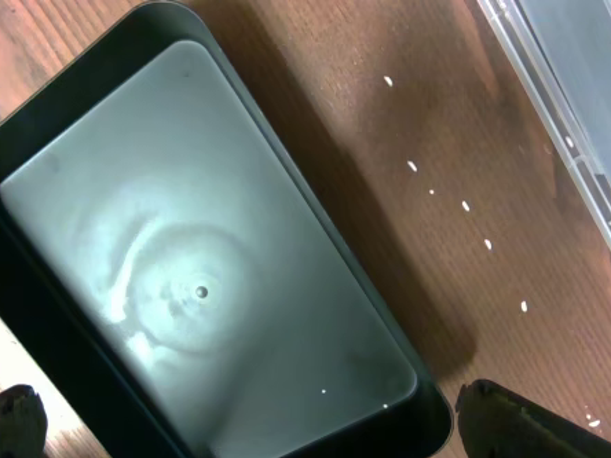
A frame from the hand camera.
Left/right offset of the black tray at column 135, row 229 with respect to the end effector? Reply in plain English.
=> The TCP must translate sideways to align with the black tray at column 135, row 229, by 2.6 in to the left.
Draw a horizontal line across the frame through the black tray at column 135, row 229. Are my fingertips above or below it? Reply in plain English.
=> In the frame, the fingertips are below the black tray at column 135, row 229.
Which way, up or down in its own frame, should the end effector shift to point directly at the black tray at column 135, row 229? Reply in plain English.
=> For pointing at the black tray at column 135, row 229, the required vertical shift in the gripper frame is down.
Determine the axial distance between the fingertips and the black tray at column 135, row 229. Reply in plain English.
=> The fingertips would draw even with the black tray at column 135, row 229 after a forward move of 7.0 in.
